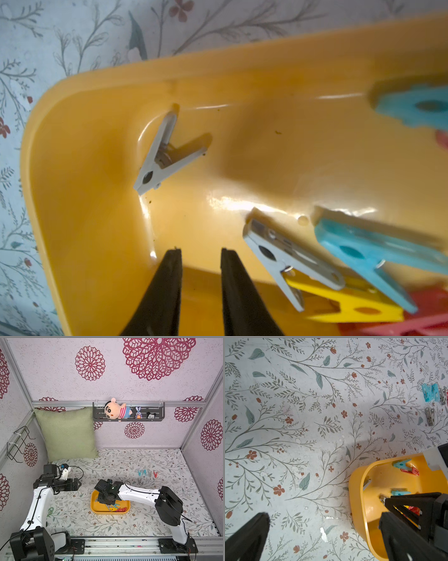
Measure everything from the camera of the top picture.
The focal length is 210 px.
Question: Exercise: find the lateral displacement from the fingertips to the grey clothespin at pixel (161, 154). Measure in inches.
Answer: Left by 1.0 in.

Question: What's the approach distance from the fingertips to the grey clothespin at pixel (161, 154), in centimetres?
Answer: 5.5 cm.

